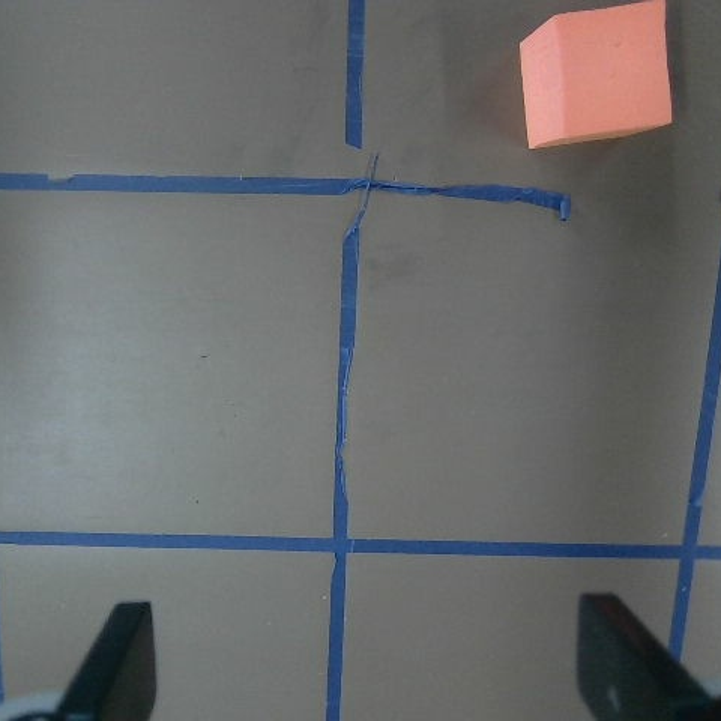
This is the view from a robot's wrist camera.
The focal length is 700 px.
Prompt: Which gripper-frame move puts the fingers right at the orange block? (Unit: mm)
Response: The TCP reaches the orange block after a tool-frame translation of 133 millimetres to the right, 191 millimetres up and 224 millimetres forward.

